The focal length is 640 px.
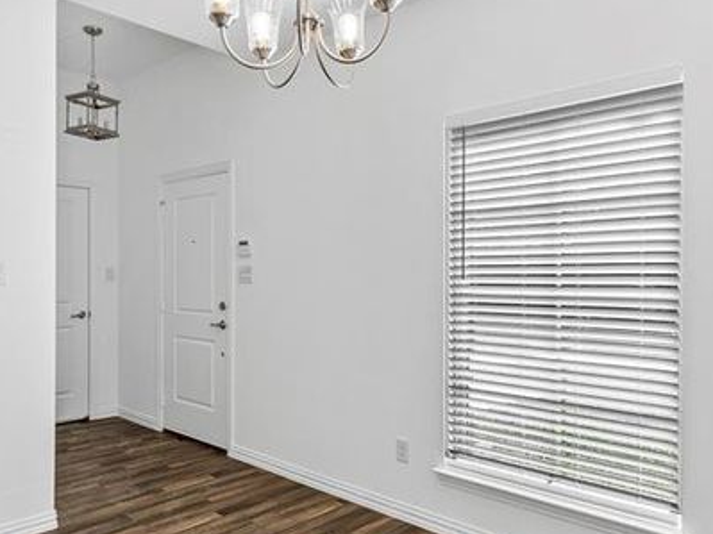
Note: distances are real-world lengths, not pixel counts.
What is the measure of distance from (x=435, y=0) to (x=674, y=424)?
2333 mm

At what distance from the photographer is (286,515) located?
3.51 meters

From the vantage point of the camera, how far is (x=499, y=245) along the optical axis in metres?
3.10

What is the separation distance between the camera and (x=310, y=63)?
3.98 m

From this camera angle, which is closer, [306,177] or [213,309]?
[306,177]

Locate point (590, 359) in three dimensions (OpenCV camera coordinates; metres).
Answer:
(1.01, 0.40, 2.77)

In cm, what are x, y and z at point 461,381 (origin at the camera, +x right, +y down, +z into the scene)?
(54, 58, 325)

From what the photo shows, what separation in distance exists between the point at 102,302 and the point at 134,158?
136 centimetres

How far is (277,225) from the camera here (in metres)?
4.18

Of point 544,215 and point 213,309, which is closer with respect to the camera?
point 544,215

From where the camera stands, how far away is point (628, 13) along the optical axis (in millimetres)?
2641

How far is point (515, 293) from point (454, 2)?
151cm

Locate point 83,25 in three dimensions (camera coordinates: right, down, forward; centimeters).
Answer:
(-190, -168, 445)

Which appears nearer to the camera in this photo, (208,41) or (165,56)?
(208,41)

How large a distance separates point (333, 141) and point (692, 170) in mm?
2015

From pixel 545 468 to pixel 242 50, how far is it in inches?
128

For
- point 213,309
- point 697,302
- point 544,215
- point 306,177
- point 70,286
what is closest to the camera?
point 697,302

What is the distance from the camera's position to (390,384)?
355cm

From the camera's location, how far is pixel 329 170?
3.85 m

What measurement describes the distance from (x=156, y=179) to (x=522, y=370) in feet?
11.6

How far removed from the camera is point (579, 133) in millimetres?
2807

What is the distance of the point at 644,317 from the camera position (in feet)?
8.54

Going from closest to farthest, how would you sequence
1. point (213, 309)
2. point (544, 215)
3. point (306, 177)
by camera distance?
point (544, 215), point (306, 177), point (213, 309)
